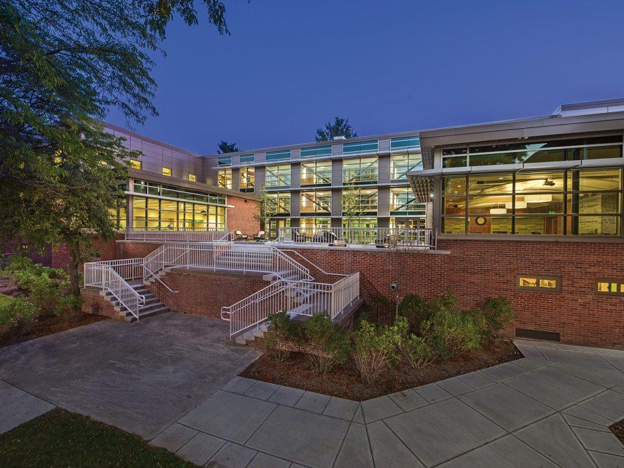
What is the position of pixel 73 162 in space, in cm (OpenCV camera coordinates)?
(-731, -220, 831)

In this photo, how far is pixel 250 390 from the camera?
5670mm

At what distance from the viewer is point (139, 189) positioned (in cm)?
1765

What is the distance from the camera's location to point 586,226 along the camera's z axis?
27.1 ft

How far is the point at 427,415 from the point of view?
4.70 metres

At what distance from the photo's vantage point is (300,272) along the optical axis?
10768 mm

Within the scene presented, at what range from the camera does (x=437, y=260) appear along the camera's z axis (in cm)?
923

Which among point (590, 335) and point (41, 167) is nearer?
point (41, 167)

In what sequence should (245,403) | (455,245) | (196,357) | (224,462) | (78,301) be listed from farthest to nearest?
1. (78,301)
2. (455,245)
3. (196,357)
4. (245,403)
5. (224,462)

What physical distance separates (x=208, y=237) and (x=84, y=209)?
1009 centimetres

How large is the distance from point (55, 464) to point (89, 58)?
26.9 ft

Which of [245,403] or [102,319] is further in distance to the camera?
[102,319]

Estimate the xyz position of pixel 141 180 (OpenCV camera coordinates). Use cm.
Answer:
(-1125, -352, 1776)

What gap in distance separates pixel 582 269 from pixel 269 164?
1156 inches

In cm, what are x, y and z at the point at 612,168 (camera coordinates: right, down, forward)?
(938, -205, 797)

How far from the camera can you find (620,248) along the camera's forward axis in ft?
25.5

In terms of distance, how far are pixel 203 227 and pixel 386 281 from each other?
58.8 feet

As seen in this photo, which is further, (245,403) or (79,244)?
(79,244)

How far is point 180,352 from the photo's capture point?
25.0 ft

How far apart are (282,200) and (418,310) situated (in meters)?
25.6

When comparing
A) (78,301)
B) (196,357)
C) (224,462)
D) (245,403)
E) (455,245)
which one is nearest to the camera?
(224,462)

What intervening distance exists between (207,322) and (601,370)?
1192 centimetres

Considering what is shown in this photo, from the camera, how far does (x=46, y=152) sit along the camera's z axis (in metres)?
7.51
